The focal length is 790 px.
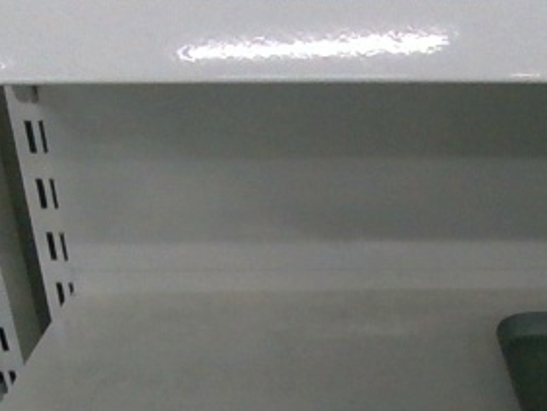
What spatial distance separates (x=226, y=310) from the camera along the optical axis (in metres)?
0.663

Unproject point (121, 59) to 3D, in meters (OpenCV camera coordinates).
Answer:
(-0.047, -0.045, 0.264)

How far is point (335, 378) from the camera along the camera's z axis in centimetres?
56.1

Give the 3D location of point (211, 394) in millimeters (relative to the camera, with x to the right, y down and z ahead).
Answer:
(-44, 134, 552)

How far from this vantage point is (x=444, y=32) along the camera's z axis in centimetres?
25.1

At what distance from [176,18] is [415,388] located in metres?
0.362

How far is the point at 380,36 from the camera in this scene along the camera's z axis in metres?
0.253

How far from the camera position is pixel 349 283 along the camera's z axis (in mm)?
684

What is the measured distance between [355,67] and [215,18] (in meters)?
0.046

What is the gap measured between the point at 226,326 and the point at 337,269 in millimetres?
111

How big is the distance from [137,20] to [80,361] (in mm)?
396

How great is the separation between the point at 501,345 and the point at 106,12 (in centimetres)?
40.3

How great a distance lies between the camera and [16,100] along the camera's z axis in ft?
2.109

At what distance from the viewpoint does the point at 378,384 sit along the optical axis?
54.9 centimetres

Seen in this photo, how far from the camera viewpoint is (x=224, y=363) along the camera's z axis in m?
0.587

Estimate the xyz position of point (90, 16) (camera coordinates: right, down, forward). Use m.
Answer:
(-0.056, -0.058, 0.262)

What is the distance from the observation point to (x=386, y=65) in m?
0.255

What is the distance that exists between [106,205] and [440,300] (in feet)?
0.959
